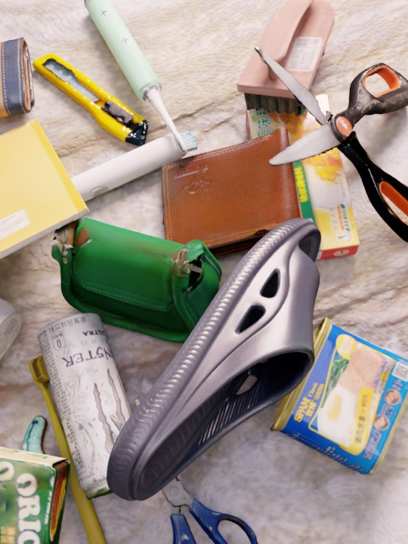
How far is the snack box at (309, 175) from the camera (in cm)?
63.8
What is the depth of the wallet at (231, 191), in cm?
62.1
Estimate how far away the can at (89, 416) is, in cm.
58.2
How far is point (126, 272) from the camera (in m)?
0.545
